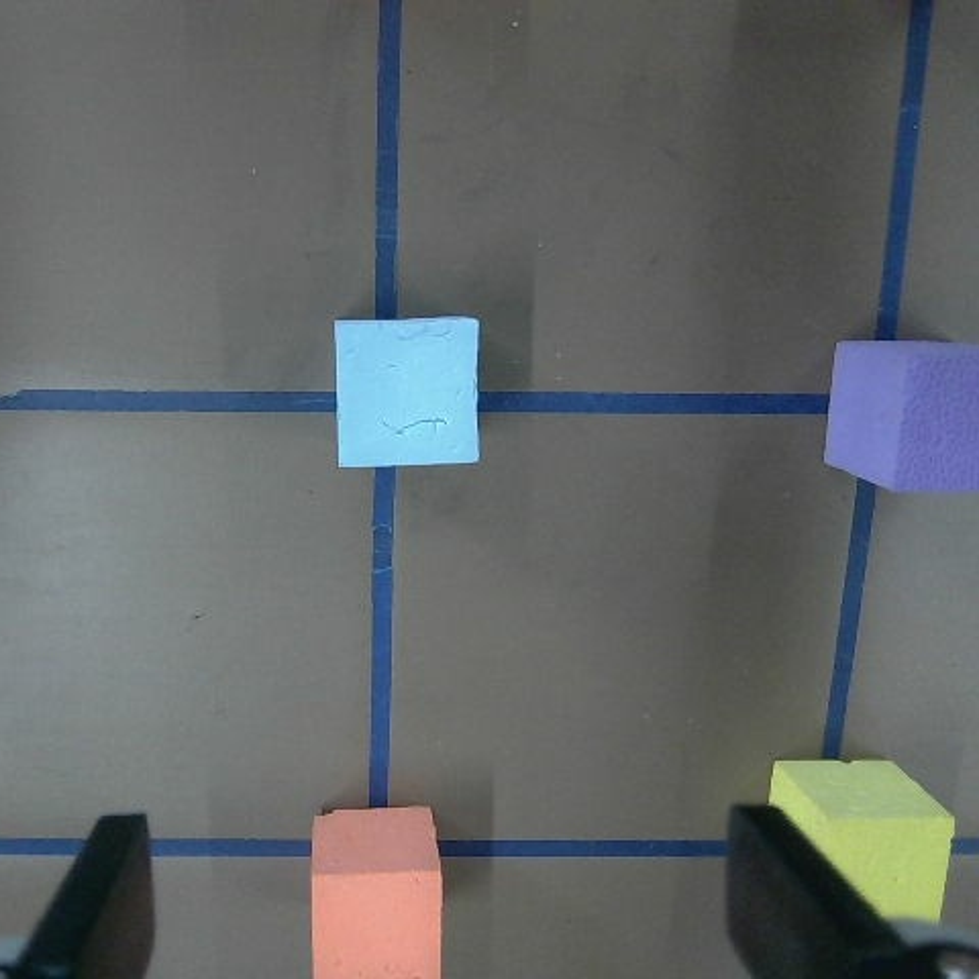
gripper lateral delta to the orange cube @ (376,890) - Left 0.3 inches.
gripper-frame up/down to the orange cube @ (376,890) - Down 6.3 inches.
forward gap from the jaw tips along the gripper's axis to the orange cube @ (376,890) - 10.5 inches.
